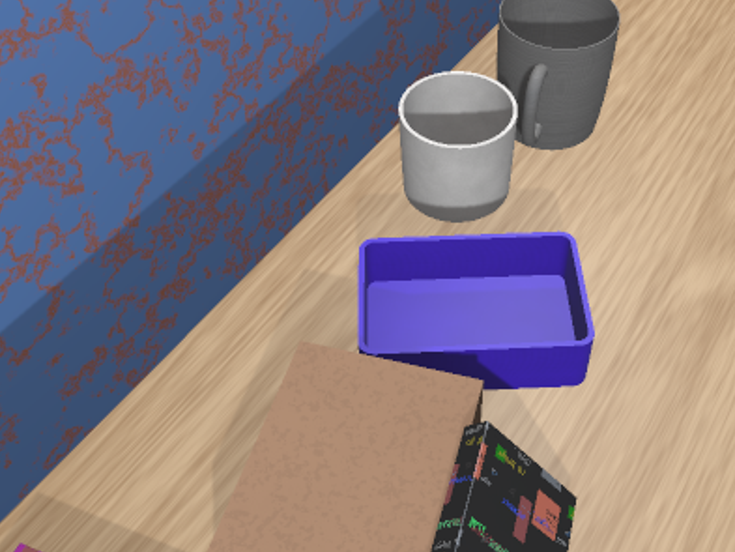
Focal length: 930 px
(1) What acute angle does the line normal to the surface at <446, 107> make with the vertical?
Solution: 89°
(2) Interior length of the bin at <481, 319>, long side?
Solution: 13 cm
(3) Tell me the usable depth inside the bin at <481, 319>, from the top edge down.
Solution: 4 cm
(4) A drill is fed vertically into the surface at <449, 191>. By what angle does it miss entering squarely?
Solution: 89°
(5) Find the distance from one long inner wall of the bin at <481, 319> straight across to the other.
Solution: 8 cm
